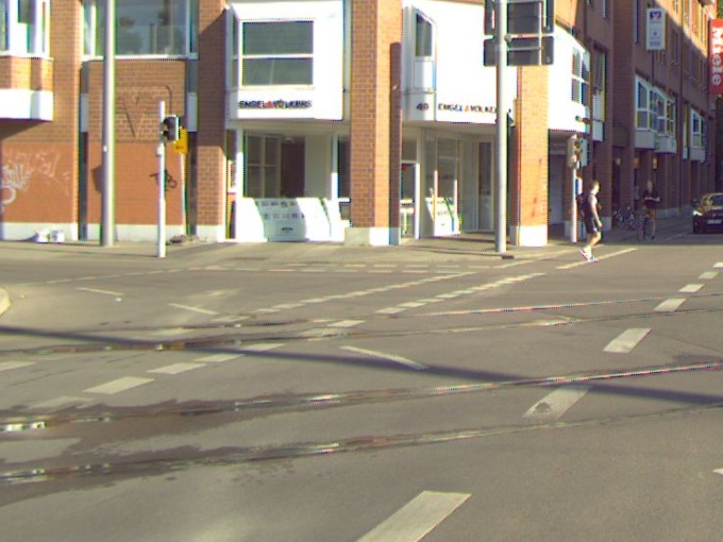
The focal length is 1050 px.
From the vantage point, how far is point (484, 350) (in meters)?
9.56

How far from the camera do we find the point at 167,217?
29.8 metres

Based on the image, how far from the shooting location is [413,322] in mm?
11700

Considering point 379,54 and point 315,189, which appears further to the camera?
point 315,189

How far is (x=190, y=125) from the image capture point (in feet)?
96.3

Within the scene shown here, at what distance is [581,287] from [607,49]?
2575 centimetres

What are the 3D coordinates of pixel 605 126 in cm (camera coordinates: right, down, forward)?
(919, -520, 3855)

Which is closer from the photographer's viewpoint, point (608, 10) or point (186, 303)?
point (186, 303)

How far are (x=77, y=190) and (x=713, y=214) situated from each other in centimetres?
2190

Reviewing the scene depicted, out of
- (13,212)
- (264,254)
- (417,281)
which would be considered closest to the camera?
(417,281)

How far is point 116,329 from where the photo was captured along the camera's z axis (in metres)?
11.4

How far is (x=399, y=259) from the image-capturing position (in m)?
22.3

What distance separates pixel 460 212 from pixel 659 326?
84.3 ft

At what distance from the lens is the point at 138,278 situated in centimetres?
1732

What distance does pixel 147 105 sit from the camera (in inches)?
1174

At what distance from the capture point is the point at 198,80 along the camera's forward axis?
95.7 feet

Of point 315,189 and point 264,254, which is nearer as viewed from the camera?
point 264,254

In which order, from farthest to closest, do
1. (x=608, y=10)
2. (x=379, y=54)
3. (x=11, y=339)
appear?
(x=608, y=10)
(x=379, y=54)
(x=11, y=339)

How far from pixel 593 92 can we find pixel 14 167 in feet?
64.7

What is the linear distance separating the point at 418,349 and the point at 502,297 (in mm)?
4572

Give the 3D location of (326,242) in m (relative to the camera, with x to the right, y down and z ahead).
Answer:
(-0.79, -0.69, 26.54)

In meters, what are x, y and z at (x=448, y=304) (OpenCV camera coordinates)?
(1.09, 0.40, 12.98)

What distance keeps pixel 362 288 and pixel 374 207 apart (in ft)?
41.2
